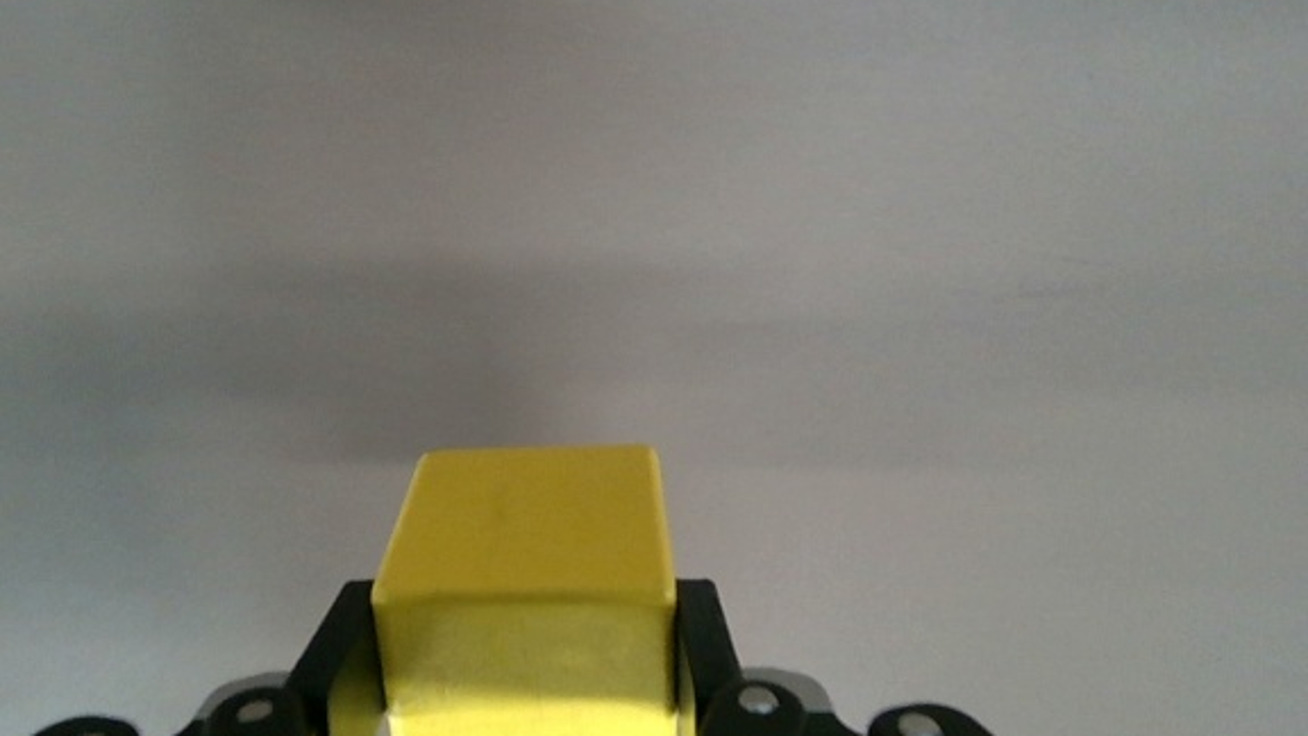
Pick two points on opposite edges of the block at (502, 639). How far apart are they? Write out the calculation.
Physical size ≈ 4.6 cm
Edges: (381, 656), (673, 616)
Apparent size = √((673 − 381)² + (656 − 616)²) = 295 px
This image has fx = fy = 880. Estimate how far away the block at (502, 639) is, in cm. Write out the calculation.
Distance = focal length × physical size ÷ apparent size = 880 × 4.6 ÷ 295 = 13.7 cm
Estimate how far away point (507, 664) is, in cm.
13.6
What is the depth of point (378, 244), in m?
0.248
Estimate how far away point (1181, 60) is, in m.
0.220
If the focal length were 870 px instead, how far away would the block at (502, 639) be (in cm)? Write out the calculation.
Distance = focal length × physical size ÷ apparent size = 870 × 4.6 ÷ 295 = 13.6 cm
